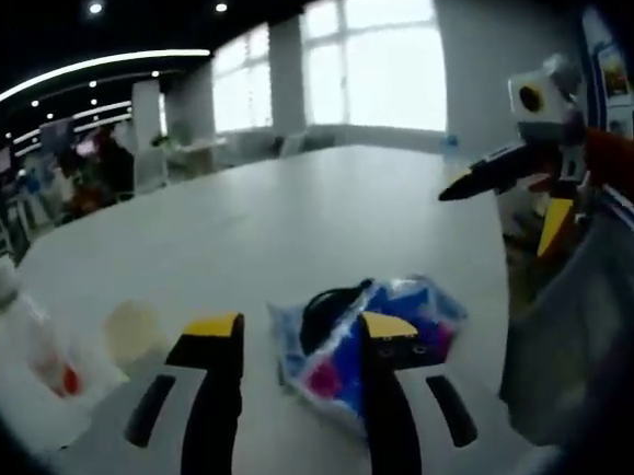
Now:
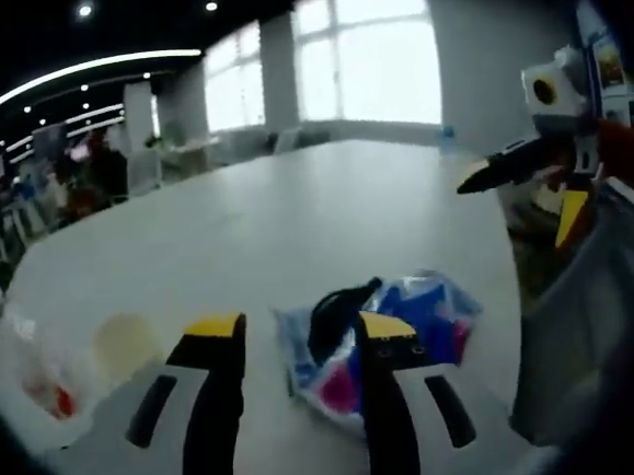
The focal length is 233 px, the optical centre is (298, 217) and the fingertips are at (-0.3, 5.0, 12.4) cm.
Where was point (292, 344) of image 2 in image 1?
[286, 338]
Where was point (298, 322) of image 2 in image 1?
[292, 318]
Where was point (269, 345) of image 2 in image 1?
[264, 339]
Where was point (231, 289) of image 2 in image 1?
[232, 287]
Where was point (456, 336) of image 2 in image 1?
[440, 337]
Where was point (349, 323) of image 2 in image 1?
[339, 320]
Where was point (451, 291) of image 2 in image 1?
[435, 295]
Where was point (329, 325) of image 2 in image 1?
[320, 322]
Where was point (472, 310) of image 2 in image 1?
[457, 313]
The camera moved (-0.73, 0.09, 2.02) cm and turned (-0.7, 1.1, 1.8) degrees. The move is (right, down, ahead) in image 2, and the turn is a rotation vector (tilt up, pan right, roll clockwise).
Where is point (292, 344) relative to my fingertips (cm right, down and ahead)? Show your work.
In image 1: (286, 338)
Lens distortion: too large to triangulate
Estimated depth: about 19.0 cm
Right of the camera: about -0.5 cm
Down from the camera: about 11.6 cm
From the fingertips = (right, down, depth) - fingertips = (-0.5, 11.6, 19.0) - (-0.3, 5.0, 12.4) = (-0.2, 6.6, 6.6) cm
Would closing now pinch that exact spot? no
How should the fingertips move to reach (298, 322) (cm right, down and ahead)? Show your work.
In image 1: (292, 318)
Lens distortion: small
Without the rotation = (292, 318) rotated by (0.7, -1.1, -1.8) degrees = (291, 315)
Parallax in x = 291 - 298 = -7 px, too small to triangulate
Estimated depth: about 21.5 cm
Right of the camera: about 0.0 cm
Down from the camera: about 10.4 cm
From the fingertips = (right, down, depth) - fingertips = (0.0, 10.4, 21.5) - (-0.3, 5.0, 12.4) = (0.3, 5.4, 9.1) cm
Would closing now pinch that exact spot? no
